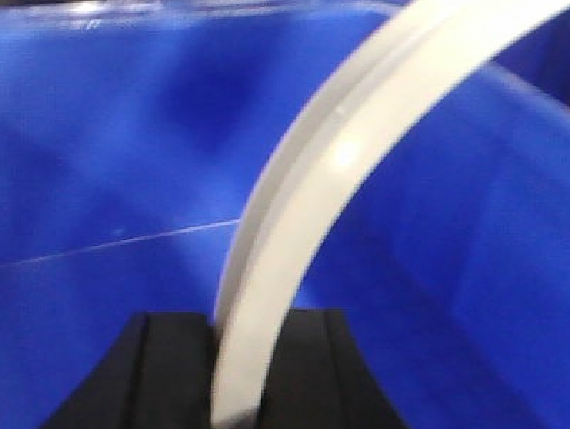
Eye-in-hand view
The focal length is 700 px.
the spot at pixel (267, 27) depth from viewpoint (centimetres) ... 42.8
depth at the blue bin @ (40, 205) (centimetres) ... 42.1
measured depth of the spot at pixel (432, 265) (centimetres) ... 47.0
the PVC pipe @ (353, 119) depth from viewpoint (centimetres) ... 9.5
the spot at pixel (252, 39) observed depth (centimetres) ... 42.6
